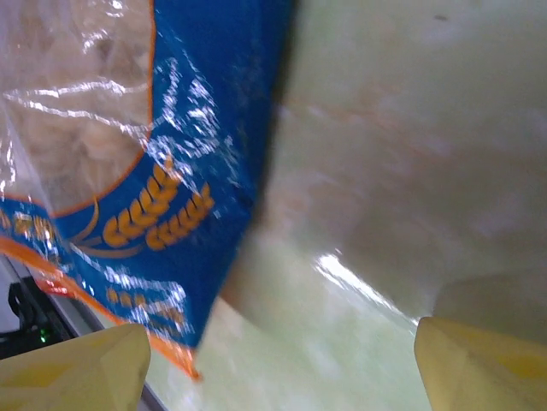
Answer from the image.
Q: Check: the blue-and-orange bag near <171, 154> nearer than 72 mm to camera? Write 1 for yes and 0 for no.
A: 0
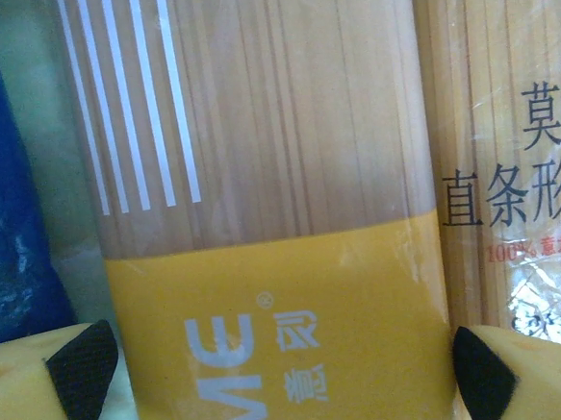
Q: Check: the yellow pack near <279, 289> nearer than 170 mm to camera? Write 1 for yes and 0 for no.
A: 1
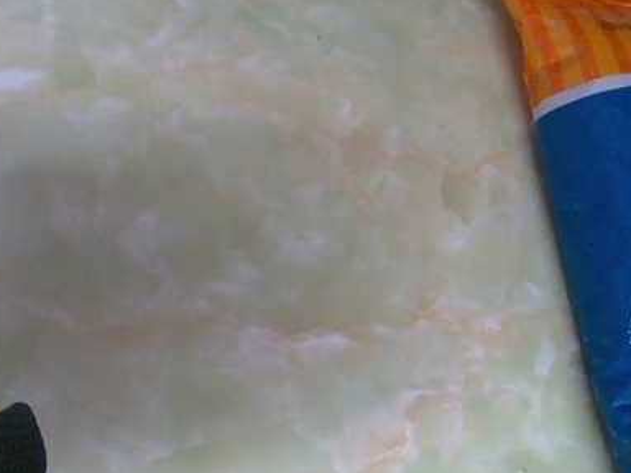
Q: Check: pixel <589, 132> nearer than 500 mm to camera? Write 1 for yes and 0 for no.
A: 1
